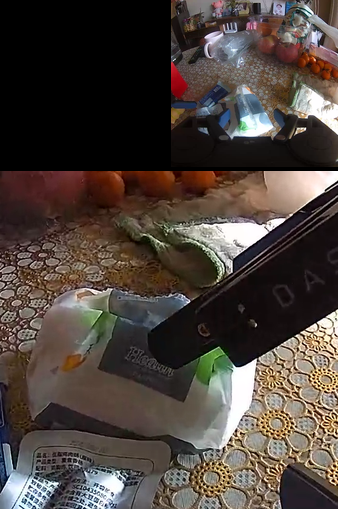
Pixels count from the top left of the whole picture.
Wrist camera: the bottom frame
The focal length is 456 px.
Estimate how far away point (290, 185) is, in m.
0.383
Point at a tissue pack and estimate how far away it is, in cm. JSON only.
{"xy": [134, 397], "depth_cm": 21.8}
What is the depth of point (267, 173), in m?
0.396
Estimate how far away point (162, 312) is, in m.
0.205
